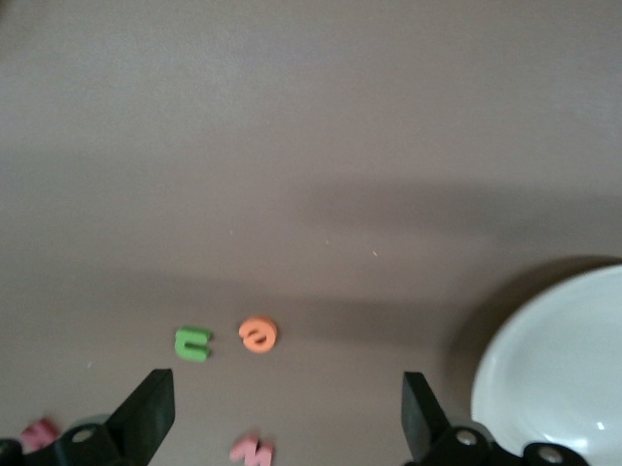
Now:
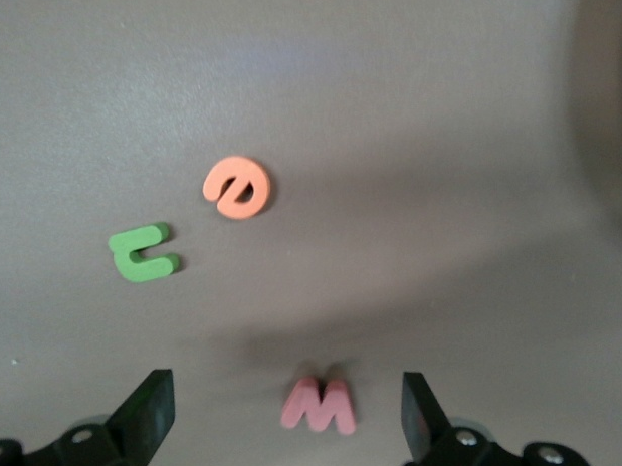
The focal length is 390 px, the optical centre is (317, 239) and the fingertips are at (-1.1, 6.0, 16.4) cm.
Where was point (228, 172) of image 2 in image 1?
[255, 327]
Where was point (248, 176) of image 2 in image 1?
[265, 332]
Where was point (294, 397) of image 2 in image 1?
[241, 444]
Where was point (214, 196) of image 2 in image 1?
[243, 335]
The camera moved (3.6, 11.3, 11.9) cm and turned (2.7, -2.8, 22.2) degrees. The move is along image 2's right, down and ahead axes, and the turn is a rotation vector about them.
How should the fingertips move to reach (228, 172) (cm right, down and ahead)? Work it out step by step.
Match in image 1: (255, 327)
Lens distortion: small
Corrected for the turn = (255, 327) rotated by (-2.7, 2.8, -22.2) degrees = (315, 359)
Shift in y = 359 - 172 = 187 px
Pixels from centre = 359 - 239 = 120 px
Depth = (focal length * move down - pixels from centre * move ahead) / shift = (390 * 11.3 - 120 * 11.9) / 187 = (4407 - 1428) / 187 = 2979 / 187 = 15.9 cm
Right of the camera = (x - centre x) * depth / focal length = (228 - 317) * 15.9 / 390 = -3.6 cm
Down from the camera = (y - centre y) * depth / focal length = (172 - 239) * 15.9 / 390 = -2.7 cm
Offset = (right, down, depth) - fingertips = (-3.6, -2.7, 15.9) - (-1.1, 6.0, 16.4) = (-2.5, -8.7, -0.5) cm
Between the fingers? no
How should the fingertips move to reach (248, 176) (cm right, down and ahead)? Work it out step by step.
Match in image 1: (265, 332)
Lens distortion: small
Corrected for the turn = (265, 332) rotated by (-2.7, 2.8, -22.2) degrees = (326, 360)
Shift in y = 360 - 176 = 184 px
Pixels from centre = 360 - 239 = 121 px
Depth = (focal length * move down - pixels from centre * move ahead) / shift = (390 * 11.3 - 121 * 11.9) / 184 = (4407 - 1439.9) / 184 = 2967.1 / 184 = 16.1 cm
Right of the camera = (x - centre x) * depth / focal length = (248 - 317) * 16.1 / 390 = -2.8 cm
Down from the camera = (y - centre y) * depth / focal length = (176 - 239) * 16.1 / 390 = -2.6 cm
Offset = (right, down, depth) - fingertips = (-2.8, -2.6, 16.1) - (-1.1, 6.0, 16.4) = (-1.7, -8.6, -0.3) cm
Between the fingers? no
